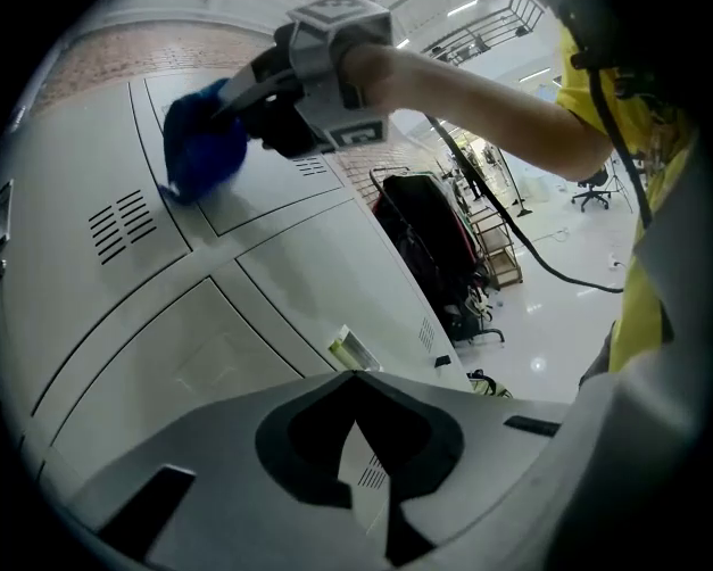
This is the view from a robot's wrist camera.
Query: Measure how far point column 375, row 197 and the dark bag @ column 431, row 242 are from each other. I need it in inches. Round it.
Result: ~24in
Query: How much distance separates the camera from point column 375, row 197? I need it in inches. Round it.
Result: ~52in
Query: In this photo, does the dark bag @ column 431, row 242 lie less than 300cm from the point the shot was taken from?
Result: yes
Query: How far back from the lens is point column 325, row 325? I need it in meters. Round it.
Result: ~0.21m
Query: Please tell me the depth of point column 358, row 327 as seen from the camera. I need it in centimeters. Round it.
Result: ~25cm
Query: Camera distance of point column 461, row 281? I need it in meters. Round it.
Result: ~1.03m
